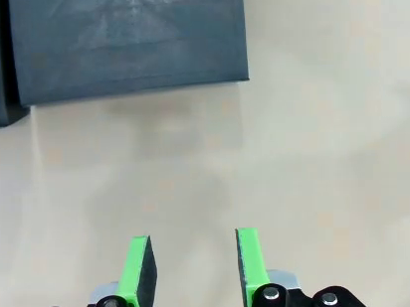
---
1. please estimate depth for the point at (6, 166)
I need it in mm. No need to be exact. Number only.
356
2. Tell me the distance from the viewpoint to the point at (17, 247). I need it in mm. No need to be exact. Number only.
359
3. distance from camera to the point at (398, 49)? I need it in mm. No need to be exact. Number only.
421
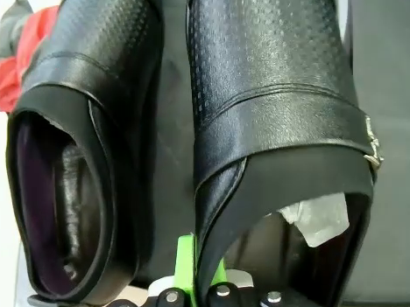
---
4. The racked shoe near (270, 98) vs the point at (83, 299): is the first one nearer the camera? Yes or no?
Yes
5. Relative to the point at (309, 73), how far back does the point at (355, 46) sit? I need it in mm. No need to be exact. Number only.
104
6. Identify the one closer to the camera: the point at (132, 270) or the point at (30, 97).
point at (30, 97)
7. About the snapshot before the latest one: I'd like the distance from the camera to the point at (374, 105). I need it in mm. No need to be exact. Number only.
416
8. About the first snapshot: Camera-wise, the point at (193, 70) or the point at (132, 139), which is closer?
point at (193, 70)
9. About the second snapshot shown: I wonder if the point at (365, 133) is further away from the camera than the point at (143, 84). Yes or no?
No
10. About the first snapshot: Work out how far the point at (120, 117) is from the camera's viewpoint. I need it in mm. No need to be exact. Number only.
373
